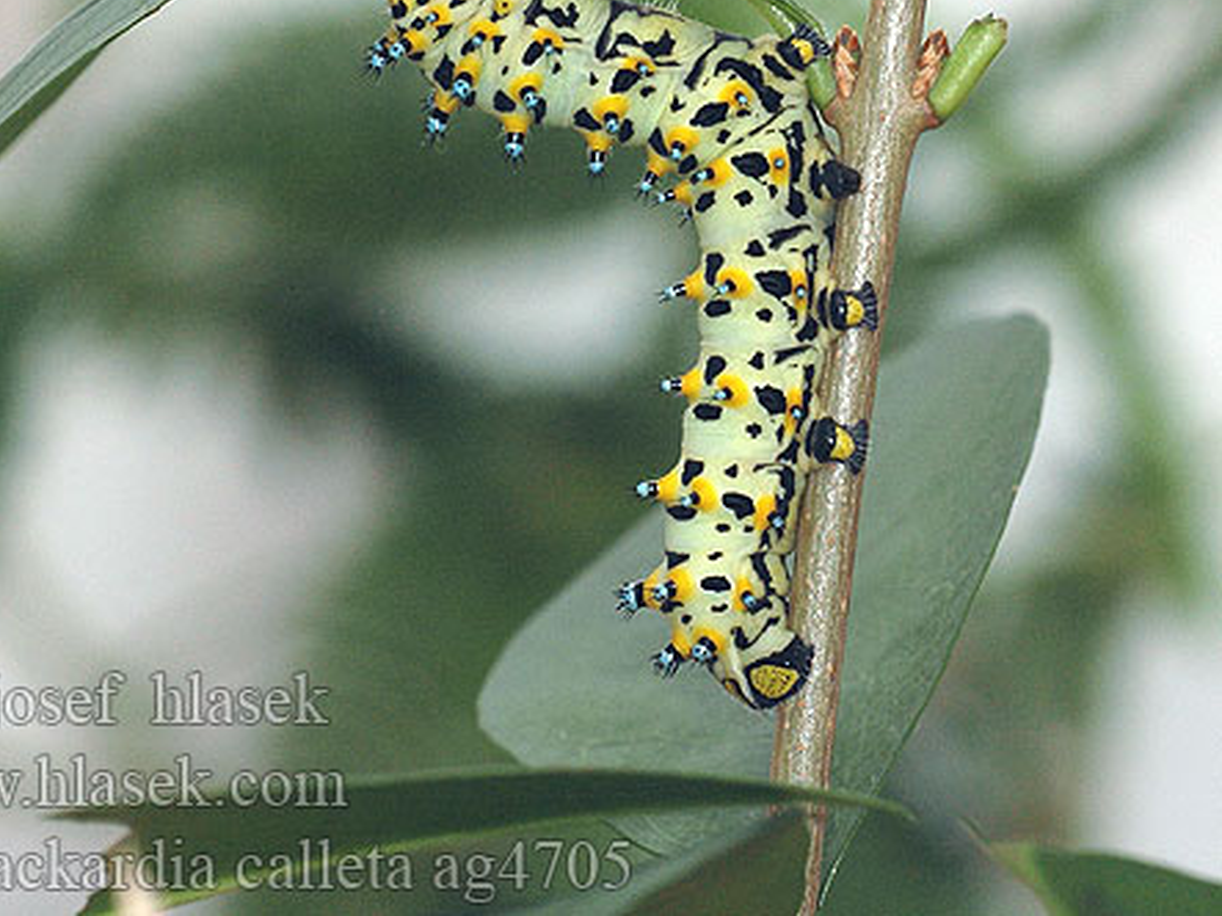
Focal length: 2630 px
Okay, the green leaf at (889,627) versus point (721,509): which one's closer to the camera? the green leaf at (889,627)
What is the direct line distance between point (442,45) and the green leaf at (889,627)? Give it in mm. approx. 52 millimetres
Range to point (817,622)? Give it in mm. approx. 127 millimetres
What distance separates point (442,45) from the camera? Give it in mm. approx. 167 millimetres
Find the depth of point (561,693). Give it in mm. approx. 144 millimetres
